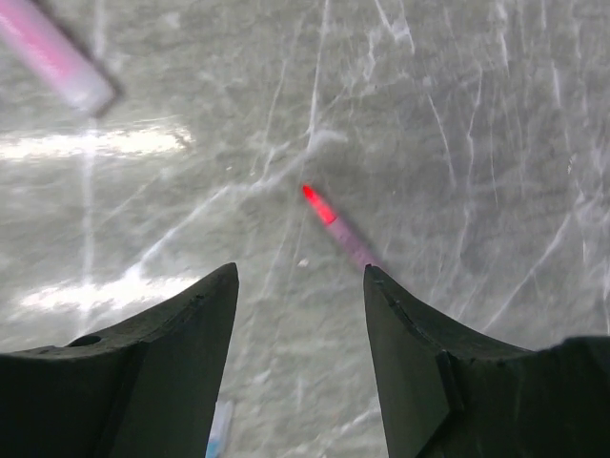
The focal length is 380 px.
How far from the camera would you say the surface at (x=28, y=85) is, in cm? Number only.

19.3

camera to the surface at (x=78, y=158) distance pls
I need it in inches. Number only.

8.0

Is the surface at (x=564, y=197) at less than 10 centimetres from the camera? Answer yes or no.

no

